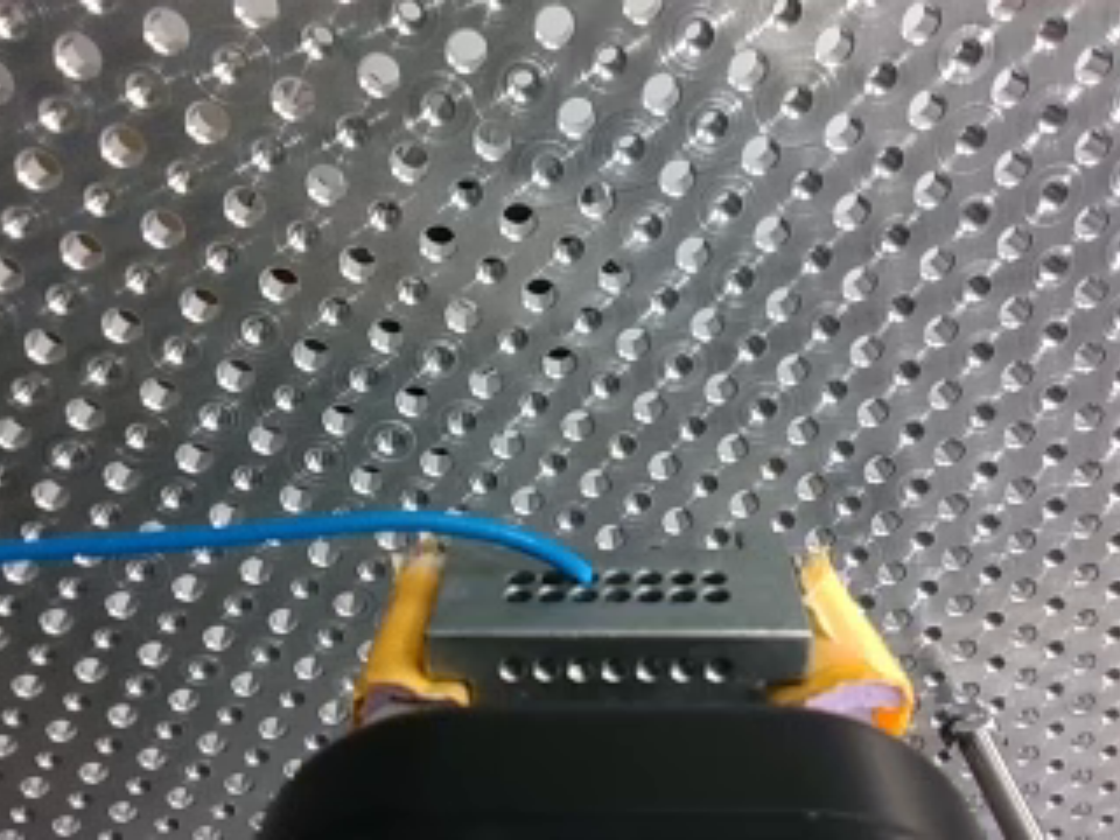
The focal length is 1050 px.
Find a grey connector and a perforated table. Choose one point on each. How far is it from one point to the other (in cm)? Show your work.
Grey connector: pixel (621, 638), depth ≈ 11.1 cm
Perforated table: pixel (901, 264), depth ≈ 27.0 cm
Offset across the image ≈ 10.1 cm
Depth offset = 27.0 - 11.1 = 15.9 cm
Total distance = sqrt(offset across the image^2 + depth offset^2) = sqrt(10.1^2 + 15.9^2) = 18.8 cm
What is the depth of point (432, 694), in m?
0.113
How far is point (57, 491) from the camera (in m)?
0.286
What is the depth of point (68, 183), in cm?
24.0
